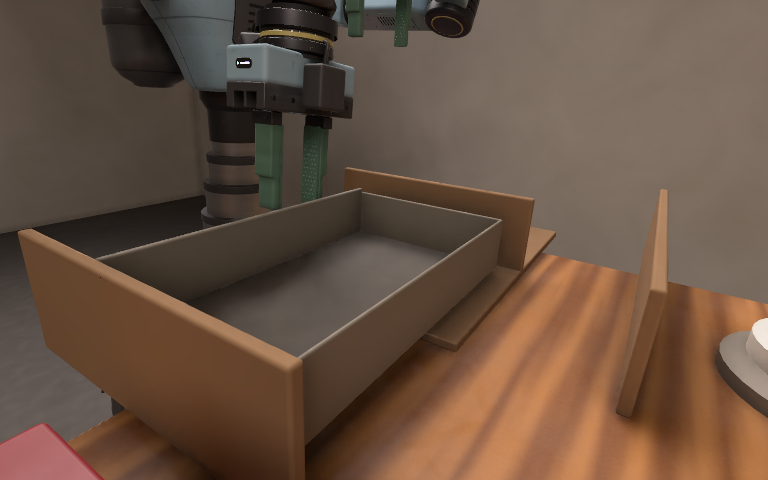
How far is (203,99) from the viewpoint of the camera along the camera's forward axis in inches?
31.58

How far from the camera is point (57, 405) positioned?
47.24 inches

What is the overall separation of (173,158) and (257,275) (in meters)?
3.303

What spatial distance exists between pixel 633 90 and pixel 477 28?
74.5cm

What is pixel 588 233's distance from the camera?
1.957 meters

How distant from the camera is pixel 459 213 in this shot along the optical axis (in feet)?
1.332

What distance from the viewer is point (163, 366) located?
18.8cm

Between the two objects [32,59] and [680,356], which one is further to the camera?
[32,59]

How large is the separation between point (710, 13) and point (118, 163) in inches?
130.68

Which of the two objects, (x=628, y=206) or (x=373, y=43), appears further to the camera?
(x=373, y=43)

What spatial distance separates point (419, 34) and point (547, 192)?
3.362 feet

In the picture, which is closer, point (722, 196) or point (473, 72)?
point (722, 196)

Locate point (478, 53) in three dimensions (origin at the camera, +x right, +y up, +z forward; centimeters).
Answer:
(45.2, 89.1, 201.8)

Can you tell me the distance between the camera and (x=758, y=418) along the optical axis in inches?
9.61

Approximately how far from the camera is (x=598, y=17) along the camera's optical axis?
172.5cm

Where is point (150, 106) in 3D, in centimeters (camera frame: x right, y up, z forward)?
(-165.6, 94.7, 299.5)

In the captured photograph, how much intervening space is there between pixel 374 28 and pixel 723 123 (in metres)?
1.468

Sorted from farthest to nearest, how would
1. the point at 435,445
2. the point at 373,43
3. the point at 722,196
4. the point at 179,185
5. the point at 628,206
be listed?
the point at 179,185, the point at 373,43, the point at 628,206, the point at 722,196, the point at 435,445

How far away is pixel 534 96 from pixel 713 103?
0.666m

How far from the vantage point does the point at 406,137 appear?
234.1 centimetres

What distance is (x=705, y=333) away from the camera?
333mm

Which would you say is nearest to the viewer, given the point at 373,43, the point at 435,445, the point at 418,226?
the point at 435,445

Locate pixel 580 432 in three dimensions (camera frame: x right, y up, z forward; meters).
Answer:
(0.106, -0.103, 0.227)
